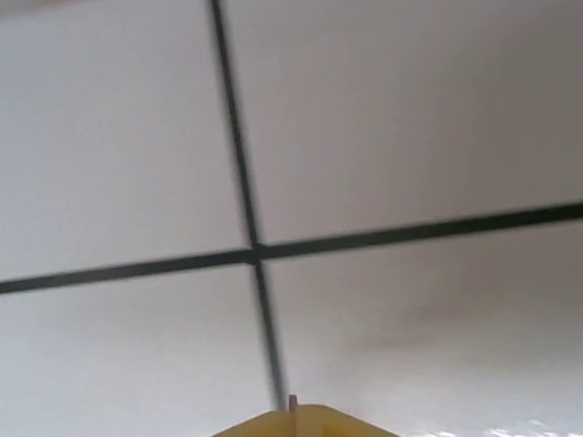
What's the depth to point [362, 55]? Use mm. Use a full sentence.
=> Point [362, 55] lies at roughly 136 millimeters from the camera.
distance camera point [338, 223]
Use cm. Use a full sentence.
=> The z-distance from the camera to point [338, 223] is 14.1 centimeters.
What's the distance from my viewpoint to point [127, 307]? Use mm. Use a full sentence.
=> The distance between the lens and point [127, 307] is 157 millimeters.
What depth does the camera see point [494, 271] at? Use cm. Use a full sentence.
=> In camera coordinates, point [494, 271] has a depth of 13.3 centimeters.
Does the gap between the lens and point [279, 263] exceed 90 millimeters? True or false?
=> True
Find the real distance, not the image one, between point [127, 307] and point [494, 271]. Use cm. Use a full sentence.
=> The actual distance between point [127, 307] and point [494, 271] is close to 9.2 centimeters.
